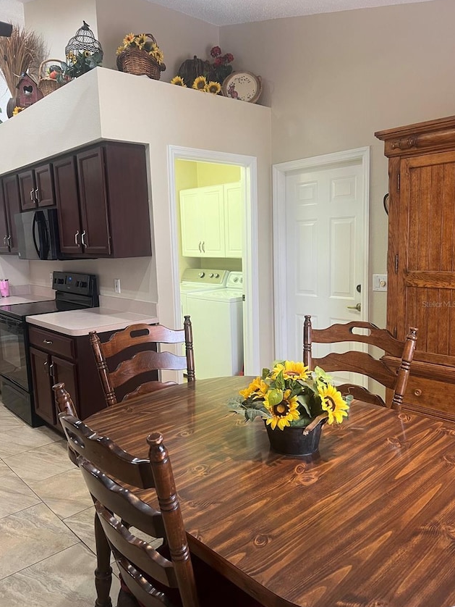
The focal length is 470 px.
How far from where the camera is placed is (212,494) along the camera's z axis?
1186 millimetres

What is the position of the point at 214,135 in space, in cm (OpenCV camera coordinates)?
(-10, -127, 354)

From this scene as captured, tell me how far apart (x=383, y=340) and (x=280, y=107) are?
243cm

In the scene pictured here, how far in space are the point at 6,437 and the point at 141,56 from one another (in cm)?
294

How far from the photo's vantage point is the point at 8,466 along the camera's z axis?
10.3 ft

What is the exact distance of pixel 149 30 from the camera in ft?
11.6

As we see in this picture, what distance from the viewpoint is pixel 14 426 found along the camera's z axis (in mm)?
3808

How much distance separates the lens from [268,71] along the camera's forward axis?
376 cm

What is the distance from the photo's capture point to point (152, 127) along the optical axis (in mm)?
3211

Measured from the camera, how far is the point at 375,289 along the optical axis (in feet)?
10.6

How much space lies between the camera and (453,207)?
223cm

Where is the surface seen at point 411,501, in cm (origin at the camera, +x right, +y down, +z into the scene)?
(44, 48, 113)

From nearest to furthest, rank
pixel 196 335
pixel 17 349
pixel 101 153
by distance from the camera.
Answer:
1. pixel 101 153
2. pixel 17 349
3. pixel 196 335

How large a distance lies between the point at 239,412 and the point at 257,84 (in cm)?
314

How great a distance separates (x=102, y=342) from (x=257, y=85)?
2.35 meters

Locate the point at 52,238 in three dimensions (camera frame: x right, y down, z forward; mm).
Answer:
(-1441, -533, 3851)

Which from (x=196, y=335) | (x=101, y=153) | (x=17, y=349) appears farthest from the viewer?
(x=196, y=335)

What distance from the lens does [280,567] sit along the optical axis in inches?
36.3

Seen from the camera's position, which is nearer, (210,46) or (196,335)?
(210,46)

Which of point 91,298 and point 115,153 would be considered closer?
point 115,153

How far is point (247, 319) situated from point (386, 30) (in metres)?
2.27

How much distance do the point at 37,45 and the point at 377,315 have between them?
377 centimetres

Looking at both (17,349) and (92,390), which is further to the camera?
(17,349)
